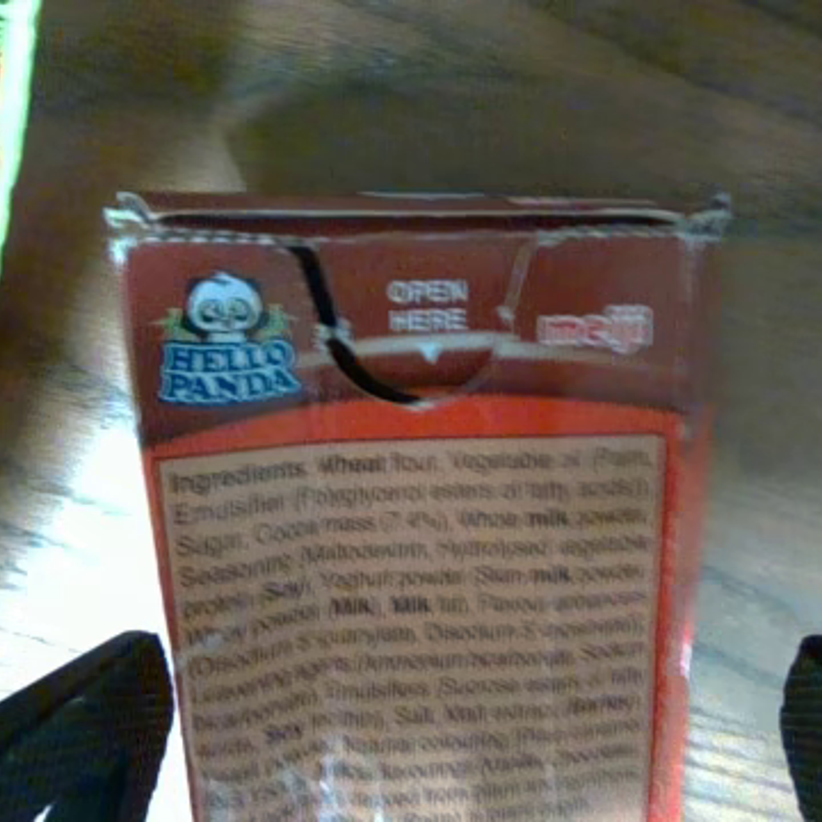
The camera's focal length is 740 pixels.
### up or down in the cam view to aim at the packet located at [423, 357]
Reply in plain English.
Up, toward the packet located at [423, 357].

